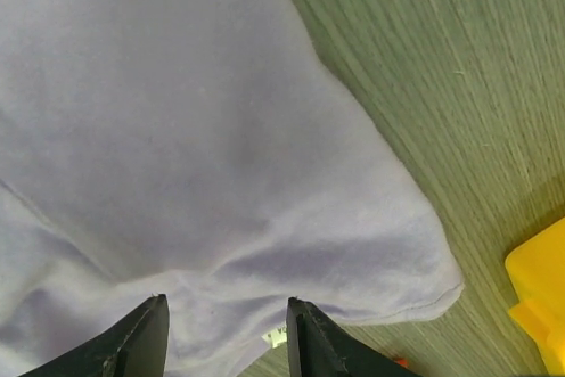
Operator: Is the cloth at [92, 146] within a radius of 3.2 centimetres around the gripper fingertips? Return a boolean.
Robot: False
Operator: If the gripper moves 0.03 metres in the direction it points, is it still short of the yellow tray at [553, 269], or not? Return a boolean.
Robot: True
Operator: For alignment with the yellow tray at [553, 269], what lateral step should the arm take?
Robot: Right 15.4 centimetres.
